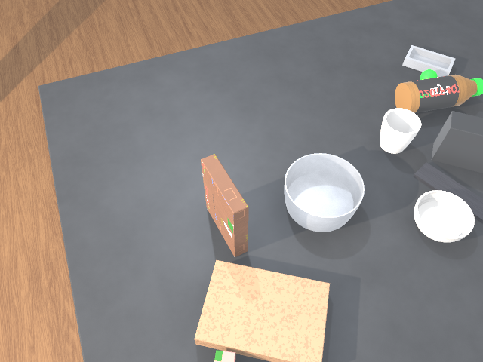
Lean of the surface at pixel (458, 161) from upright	0°
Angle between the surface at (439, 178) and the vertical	90°
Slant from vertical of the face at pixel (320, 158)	3°
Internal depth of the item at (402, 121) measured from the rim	2 inches
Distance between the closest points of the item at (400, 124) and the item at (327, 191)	4 inches
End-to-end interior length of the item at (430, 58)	3 inches
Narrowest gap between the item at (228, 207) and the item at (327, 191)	3 inches
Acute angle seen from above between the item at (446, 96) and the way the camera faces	77°
